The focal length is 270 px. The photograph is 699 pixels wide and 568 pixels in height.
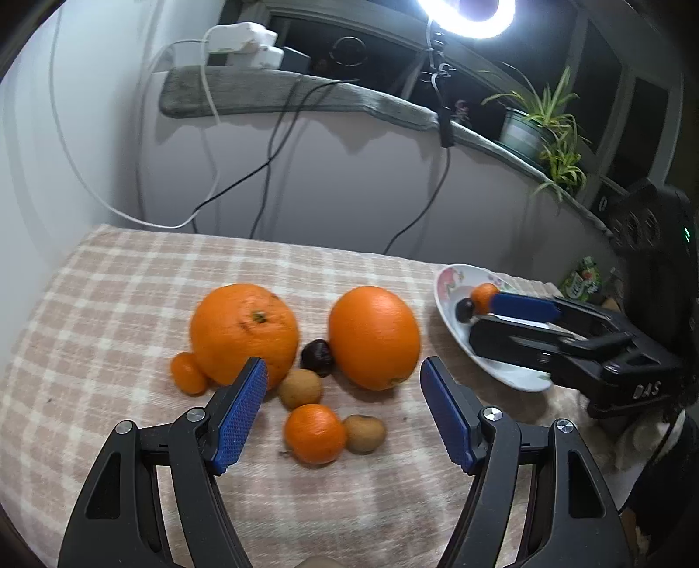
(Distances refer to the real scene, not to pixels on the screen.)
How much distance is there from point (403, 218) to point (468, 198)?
0.470 ft

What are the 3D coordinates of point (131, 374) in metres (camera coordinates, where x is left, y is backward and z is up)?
(0.149, -0.137, -0.061)

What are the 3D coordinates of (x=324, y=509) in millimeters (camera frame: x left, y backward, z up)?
(11, -116, -128)

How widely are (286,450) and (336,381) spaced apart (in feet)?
0.212

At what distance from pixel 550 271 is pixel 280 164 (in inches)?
32.89

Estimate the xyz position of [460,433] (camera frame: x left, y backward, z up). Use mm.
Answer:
(-36, -69, -45)

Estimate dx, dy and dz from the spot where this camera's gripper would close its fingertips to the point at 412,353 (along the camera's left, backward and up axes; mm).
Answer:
(-44, -37, -8)

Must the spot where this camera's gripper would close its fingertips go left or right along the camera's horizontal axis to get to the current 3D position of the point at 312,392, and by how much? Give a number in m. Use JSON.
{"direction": "left", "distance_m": 0.019}

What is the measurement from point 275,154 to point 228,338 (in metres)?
0.338

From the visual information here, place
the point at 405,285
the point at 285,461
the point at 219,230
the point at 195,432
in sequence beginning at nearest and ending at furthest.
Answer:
the point at 195,432 → the point at 285,461 → the point at 405,285 → the point at 219,230

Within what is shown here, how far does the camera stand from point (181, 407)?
0.137 m

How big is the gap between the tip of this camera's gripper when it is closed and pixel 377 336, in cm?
3.7

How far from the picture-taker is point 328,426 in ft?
0.427

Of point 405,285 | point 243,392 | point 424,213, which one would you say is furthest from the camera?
point 424,213

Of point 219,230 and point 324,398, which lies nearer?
point 324,398

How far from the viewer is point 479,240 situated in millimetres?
556

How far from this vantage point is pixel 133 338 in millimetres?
157

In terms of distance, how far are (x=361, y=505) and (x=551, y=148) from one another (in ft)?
2.024

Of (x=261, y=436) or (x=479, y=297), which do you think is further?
(x=479, y=297)

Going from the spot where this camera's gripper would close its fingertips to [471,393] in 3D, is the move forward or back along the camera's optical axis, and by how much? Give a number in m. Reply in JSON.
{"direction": "back", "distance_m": 0.047}

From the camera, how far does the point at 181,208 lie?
0.397 m

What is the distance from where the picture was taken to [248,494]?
11.1 cm

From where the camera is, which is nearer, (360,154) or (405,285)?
(405,285)

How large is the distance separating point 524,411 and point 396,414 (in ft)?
0.482

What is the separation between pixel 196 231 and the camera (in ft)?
1.416

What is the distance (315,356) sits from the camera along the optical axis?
0.182 meters

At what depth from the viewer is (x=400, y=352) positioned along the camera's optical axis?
0.162 meters
